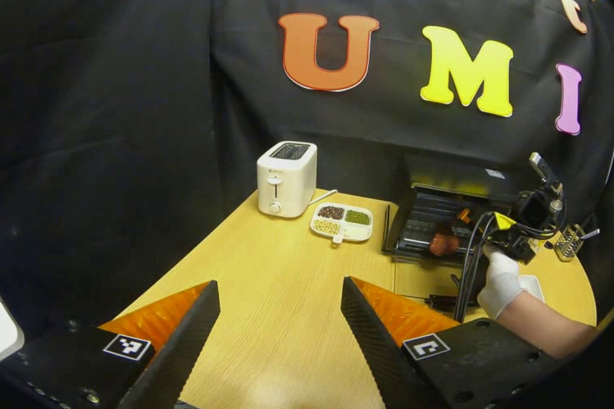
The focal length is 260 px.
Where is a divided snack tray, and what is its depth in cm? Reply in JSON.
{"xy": [339, 220], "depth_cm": 63.4}
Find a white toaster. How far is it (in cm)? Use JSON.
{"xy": [288, 160], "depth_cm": 61.5}
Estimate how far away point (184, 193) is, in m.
0.83
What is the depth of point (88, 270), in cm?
62.3
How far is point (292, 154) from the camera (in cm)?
65.8
